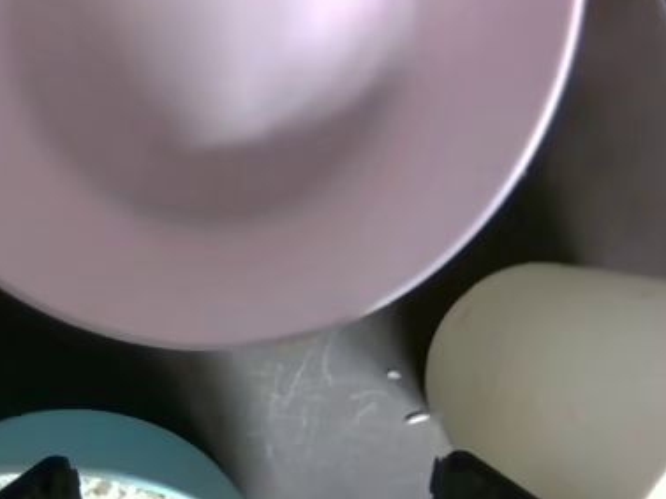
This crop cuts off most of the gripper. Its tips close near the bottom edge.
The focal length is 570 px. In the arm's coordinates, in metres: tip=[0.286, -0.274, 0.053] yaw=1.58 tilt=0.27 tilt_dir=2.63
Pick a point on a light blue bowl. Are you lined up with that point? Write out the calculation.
Light blue bowl: pixel (118, 448)
Going straight down, the gripper lands at: (218, 362)
Offset right in the picture ≈ -0.024 m
Offset up in the picture ≈ -0.010 m
Picture right, in the arm's axes = (cos(yaw), sin(yaw)) = (cos(1.58), sin(1.58)) = (-0.009, 1.000)
Picture up, in the arm's axes = (-sin(yaw), cos(yaw)) = (-1.000, -0.009)
Move = offset right · picture right + offset up · picture up = -0.024 · (-0.009, 1.000) + (-0.010) · (-1.000, -0.009) = (0.010, -0.024) m
New position = tip + move = (0.286, -0.274) + (0.010, -0.024) = (0.296, -0.298) m
Distance to move = √(0.010² + (-0.024)²) = 0.026 m
Lined up (within 0.02 m)? 0.026 ≥ 0.02, so no
